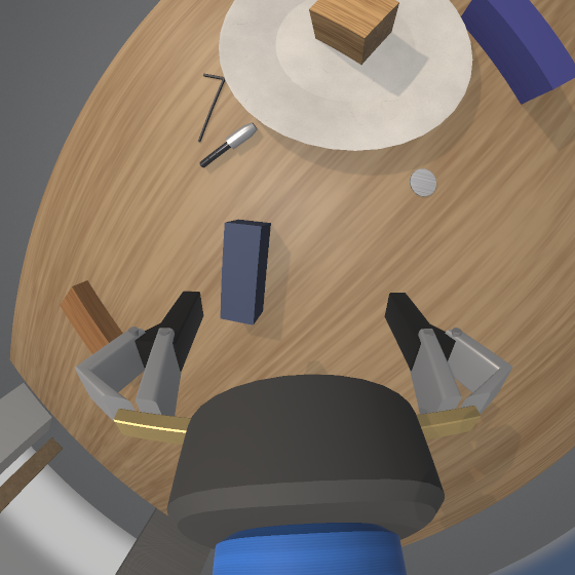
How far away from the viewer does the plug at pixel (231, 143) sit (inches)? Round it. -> ~8 in
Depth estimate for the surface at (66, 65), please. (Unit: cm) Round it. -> ~101 cm
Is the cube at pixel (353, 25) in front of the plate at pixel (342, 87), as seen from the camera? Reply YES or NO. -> YES
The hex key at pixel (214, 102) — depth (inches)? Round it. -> ~8 in
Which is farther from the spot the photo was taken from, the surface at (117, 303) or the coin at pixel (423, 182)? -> the surface at (117, 303)
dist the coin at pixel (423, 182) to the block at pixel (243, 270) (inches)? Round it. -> ~6 in
